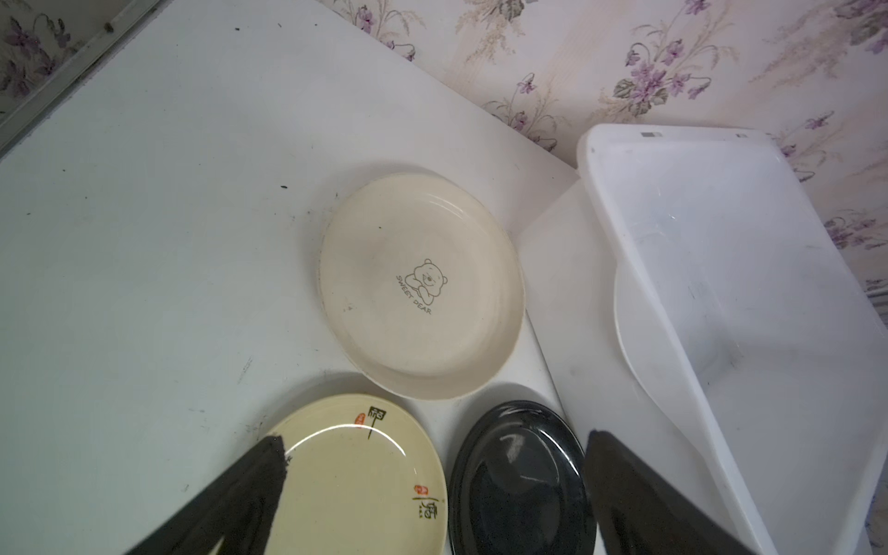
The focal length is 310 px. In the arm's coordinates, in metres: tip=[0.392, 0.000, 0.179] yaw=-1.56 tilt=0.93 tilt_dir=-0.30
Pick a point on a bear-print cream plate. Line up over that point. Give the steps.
Bear-print cream plate: at (421, 268)
Where the gripper would land: (351, 431)
Offset right in the image ≈ 0.054 m
Offset up in the image ≈ 0.134 m
Image right, in the arm's axes = (cos(yaw), sin(yaw)) = (cos(-1.56), sin(-1.56)) = (0.011, -1.000)
Image up, in the arm's axes = (-sin(yaw), cos(yaw)) = (1.000, 0.011)
Move = offset right · image right + offset up · image up = 0.054 · (0.011, -1.000) + 0.134 · (1.000, 0.011) = (0.135, -0.053) m
Target = tip + move = (0.392, 0.000) + (0.135, -0.053) = (0.527, -0.053) m
Length of the move = √(0.135² + (-0.053)²) = 0.145 m
Lined up to begin with (within 0.02 m)? 0.145 ≥ 0.02, so no
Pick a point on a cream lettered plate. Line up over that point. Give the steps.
Cream lettered plate: at (365, 490)
Where the gripper would land: (351, 431)
Offset right in the image ≈ 0.015 m
Offset up in the image ≈ -0.037 m
Image right, in the arm's axes = (cos(yaw), sin(yaw)) = (cos(-1.56), sin(-1.56)) = (0.011, -1.000)
Image up, in the arm's axes = (-sin(yaw), cos(yaw)) = (1.000, 0.011)
Move = offset right · image right + offset up · image up = 0.015 · (0.011, -1.000) + (-0.037) · (1.000, 0.011) = (-0.037, -0.015) m
Target = tip + move = (0.392, 0.000) + (-0.037, -0.015) = (0.355, -0.015) m
Length of the move = √((-0.037)² + (-0.015)²) = 0.040 m
Lined up to begin with (within 0.02 m)? 0.040 ≥ 0.02, so no
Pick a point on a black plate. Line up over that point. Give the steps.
Black plate: at (519, 507)
Where the gripper would land: (351, 431)
Offset right in the image ≈ 0.149 m
Offset up in the image ≈ -0.060 m
Image right, in the arm's axes = (cos(yaw), sin(yaw)) = (cos(-1.56), sin(-1.56)) = (0.011, -1.000)
Image up, in the arm's axes = (-sin(yaw), cos(yaw)) = (1.000, 0.011)
Move = offset right · image right + offset up · image up = 0.149 · (0.011, -1.000) + (-0.060) · (1.000, 0.011) = (-0.058, -0.150) m
Target = tip + move = (0.392, 0.000) + (-0.058, -0.150) = (0.334, -0.150) m
Length of the move = √((-0.058)² + (-0.150)²) = 0.161 m
Lined up to begin with (within 0.02 m)? 0.161 ≥ 0.02, so no
